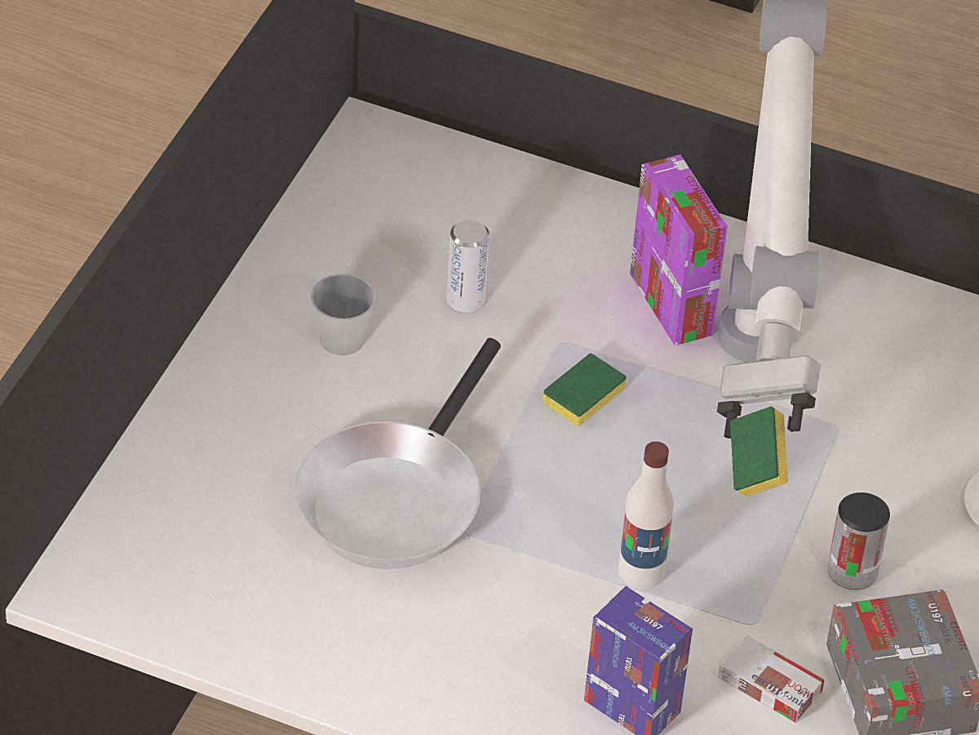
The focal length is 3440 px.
the box @ [637, 663] z-depth	416 cm
nearer item, the spot at [688, 138] vs the spot at [878, 675]	the spot at [878, 675]
range to the can @ [467, 266]	467 cm
3D distance between the can @ [467, 266] and the box @ [637, 663]	74 cm
the spot at [687, 329] → the bottle @ [647, 522] length	46 cm
the bottle @ [647, 522] range from camera	431 cm
the spot at [322, 91] camera depth	490 cm
